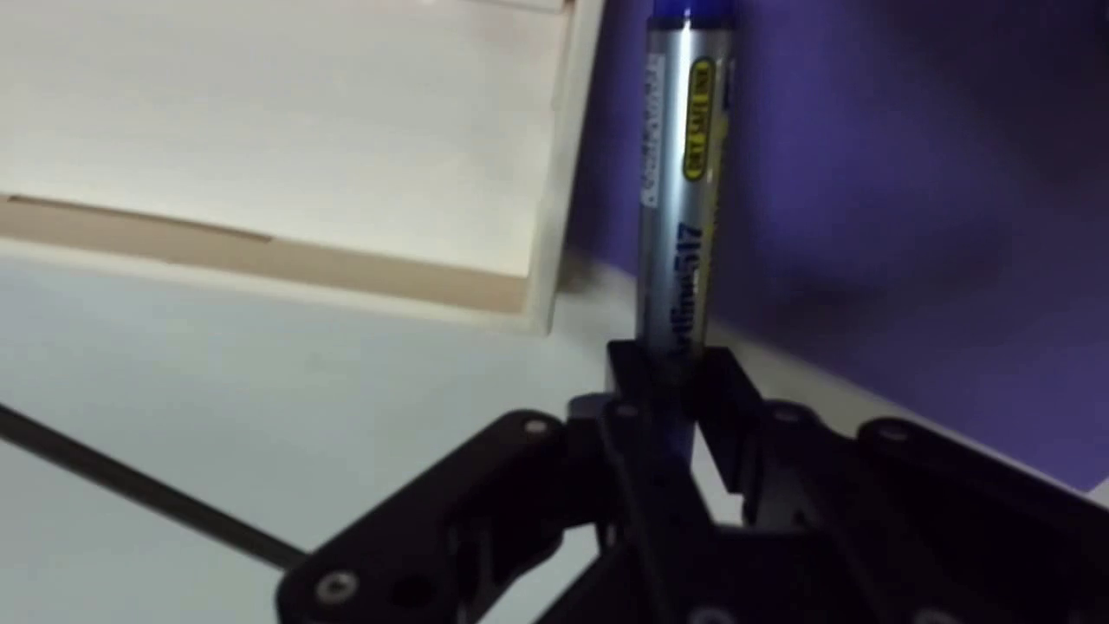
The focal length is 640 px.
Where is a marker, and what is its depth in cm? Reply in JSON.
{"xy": [690, 209], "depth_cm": 14.5}
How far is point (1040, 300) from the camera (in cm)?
20.0
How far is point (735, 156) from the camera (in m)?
0.181
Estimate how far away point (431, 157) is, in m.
0.183
